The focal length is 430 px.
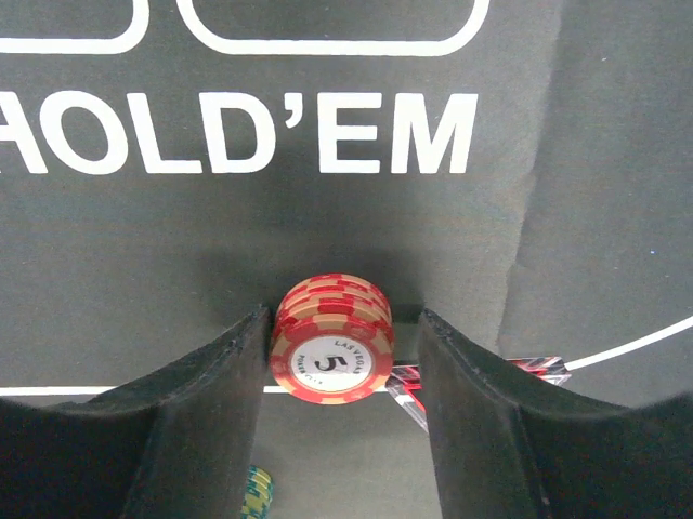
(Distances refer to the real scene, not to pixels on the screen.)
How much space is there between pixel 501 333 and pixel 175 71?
136 mm

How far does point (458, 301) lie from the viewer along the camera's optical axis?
0.489ft

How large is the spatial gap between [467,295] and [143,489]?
4.51 inches

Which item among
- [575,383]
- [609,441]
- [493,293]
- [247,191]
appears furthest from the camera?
[575,383]

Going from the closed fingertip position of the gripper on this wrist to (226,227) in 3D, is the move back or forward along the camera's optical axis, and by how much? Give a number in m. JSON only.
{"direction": "back", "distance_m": 0.019}

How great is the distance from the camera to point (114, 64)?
10.3 cm

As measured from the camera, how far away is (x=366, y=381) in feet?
0.46

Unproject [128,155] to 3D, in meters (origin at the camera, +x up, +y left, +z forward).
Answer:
(0.030, 0.060, 0.116)

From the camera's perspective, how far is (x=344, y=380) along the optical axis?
140 mm

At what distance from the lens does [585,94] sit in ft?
0.36

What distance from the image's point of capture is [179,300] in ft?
0.48

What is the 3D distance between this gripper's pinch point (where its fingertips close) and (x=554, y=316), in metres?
0.08

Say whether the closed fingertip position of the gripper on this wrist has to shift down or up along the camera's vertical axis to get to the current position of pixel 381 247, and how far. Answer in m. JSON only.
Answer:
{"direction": "up", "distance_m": 0.025}

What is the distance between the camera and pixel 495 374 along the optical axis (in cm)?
8.9

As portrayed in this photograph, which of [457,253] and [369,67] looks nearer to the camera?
[369,67]

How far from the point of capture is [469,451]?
8.6 centimetres

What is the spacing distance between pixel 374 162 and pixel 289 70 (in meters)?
0.03

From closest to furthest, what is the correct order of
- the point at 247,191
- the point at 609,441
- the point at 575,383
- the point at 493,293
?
the point at 609,441, the point at 247,191, the point at 493,293, the point at 575,383

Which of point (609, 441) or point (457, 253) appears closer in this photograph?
point (609, 441)

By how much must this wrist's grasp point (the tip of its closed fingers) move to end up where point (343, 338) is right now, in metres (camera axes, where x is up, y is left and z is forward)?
(-0.003, 0.000, -0.020)

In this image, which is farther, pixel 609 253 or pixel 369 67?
pixel 609 253

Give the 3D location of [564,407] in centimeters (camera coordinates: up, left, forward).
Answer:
(-2.3, -3.5, 6.8)

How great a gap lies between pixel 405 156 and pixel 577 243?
0.215ft

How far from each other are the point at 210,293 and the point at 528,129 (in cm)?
11.1

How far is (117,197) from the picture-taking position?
0.12m

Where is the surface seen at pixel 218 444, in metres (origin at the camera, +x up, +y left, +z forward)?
(-0.039, 0.028, 0.090)

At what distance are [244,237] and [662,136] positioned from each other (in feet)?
0.41
